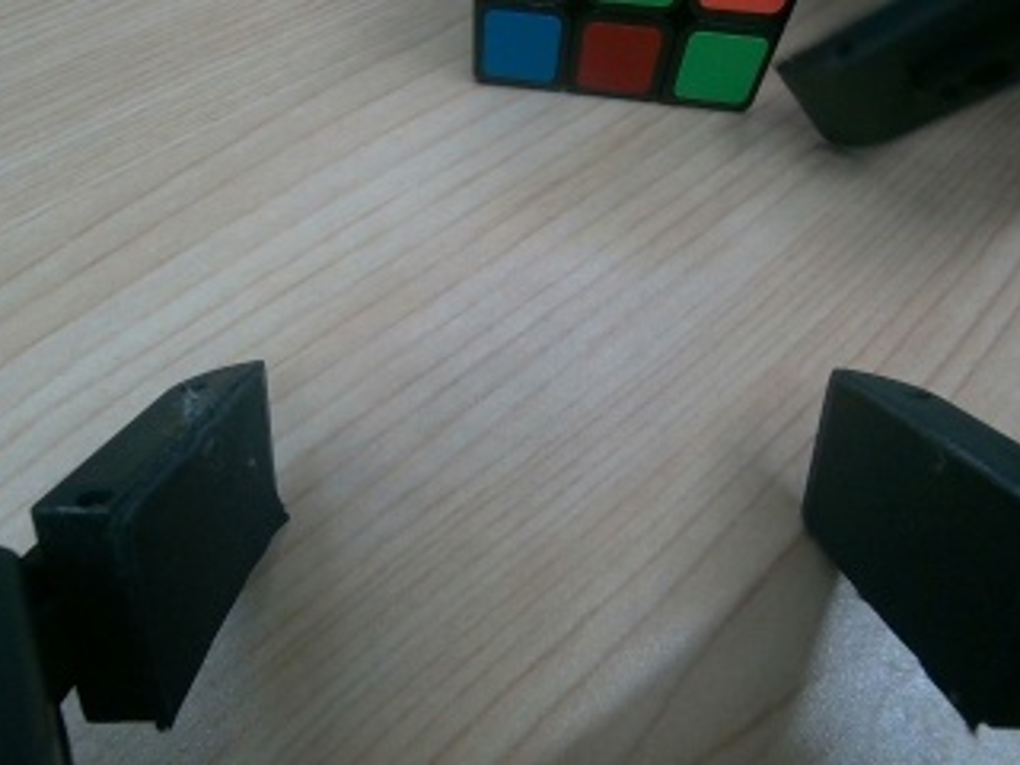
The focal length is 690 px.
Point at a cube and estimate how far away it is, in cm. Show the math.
Location: (623, 49)
Opposite edges: (476, 55), (769, 55)
Apparent size = 769 − 476 = 293 px
Actual size ≈ 5.5 cm
Distance from the camera = focal length × actual size ÷ apparent size = 690 × 5.5 ÷ 293 = 13.0 cm
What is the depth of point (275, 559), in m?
0.10
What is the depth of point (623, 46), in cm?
12.8
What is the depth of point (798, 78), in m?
0.12
